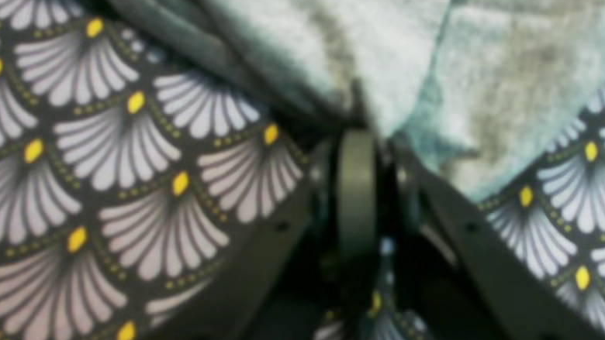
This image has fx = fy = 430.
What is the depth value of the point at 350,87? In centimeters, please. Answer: The depth is 11 cm.
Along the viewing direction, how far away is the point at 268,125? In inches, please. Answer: Maybe 5 in.
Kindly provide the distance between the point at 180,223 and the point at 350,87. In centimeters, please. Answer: The distance is about 6 cm.
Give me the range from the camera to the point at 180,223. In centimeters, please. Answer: It's about 12 cm away.
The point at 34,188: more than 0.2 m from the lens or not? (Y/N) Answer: N
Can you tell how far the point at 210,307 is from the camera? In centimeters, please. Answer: It's roughly 7 cm from the lens.
